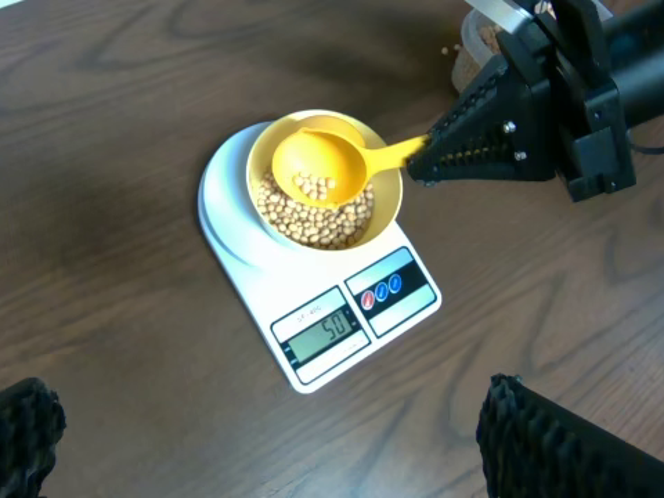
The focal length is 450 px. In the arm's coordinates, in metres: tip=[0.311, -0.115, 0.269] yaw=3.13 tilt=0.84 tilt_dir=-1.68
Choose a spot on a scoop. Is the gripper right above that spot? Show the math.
Scoop: pixel (321, 158)
Where the gripper would land: (232, 422)
Offset right in the picture: about 0.051 m
Offset up in the picture: about 0.171 m
Picture right, in the arm's axes = (cos(yaw), sin(yaw)) = (cos(3.13), sin(3.13)) = (-1.000, 0.012)
Picture up, in the arm's axes = (-sin(yaw), cos(yaw)) = (-0.012, -1.000)
Move = offset right * picture right + offset up * picture up = 0.051 * (-1.000, 0.012) + 0.171 * (-0.012, -1.000) = (-0.053, -0.170) m
Goal = tip + move = (0.311, -0.115) + (-0.053, -0.170) = (0.258, -0.285) m
Length of the move = sqrt((-0.053)^2 + (-0.170)^2) = 0.178 m
Lined up (within 0.02 m)? 0.178 >= 0.02, so no
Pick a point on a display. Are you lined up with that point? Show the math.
Display: pixel (329, 329)
Where the gripper would land: (232, 422)
Offset right in the picture: about 0.075 m
Offset up in the picture: about 0.071 m
Picture right, in the arm's axes = (cos(yaw), sin(yaw)) = (cos(3.13), sin(3.13)) = (-1.000, 0.012)
Picture up, in the arm's axes = (-sin(yaw), cos(yaw)) = (-0.012, -1.000)
Move = offset right * picture right + offset up * picture up = 0.075 * (-1.000, 0.012) + 0.071 * (-0.012, -1.000) = (-0.076, -0.070) m
Goal = tip + move = (0.311, -0.115) + (-0.076, -0.070) = (0.235, -0.185) m
Length of the move = sqrt((-0.076)^2 + (-0.070)^2) = 0.103 m
Lined up (within 0.02 m)? 0.103 >= 0.02, so no
